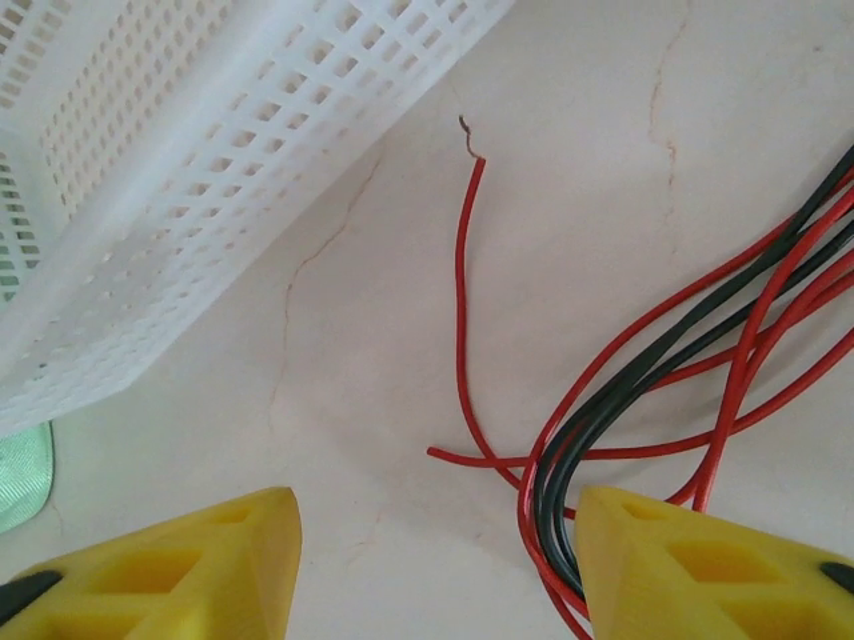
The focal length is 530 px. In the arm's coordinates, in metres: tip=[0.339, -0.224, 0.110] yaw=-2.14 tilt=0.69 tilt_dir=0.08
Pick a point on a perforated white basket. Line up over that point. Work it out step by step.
Perforated white basket: at (174, 130)
Going straight down, the gripper lands at: (549, 448)
Error right in the image ≈ -0.053 m
Error up in the image ≈ 0.077 m
Image right, in the arm's axes = (cos(yaw), sin(yaw)) = (cos(-2.14), sin(-2.14)) = (-0.539, -0.842)
Image up, in the arm's axes = (-sin(yaw), cos(yaw)) = (0.842, -0.539)
Move = error right · image right + error up · image up = -0.053 · (-0.539, -0.842) + 0.077 · (0.842, -0.539) = (0.093, 0.003) m
New position = tip + move = (0.339, -0.224) + (0.093, 0.003) = (0.432, -0.221) m
Distance to move = √(0.093² + 0.003²) = 0.093 m
Lined up to begin with (within 0.02 m)? 0.093 ≥ 0.02, so no
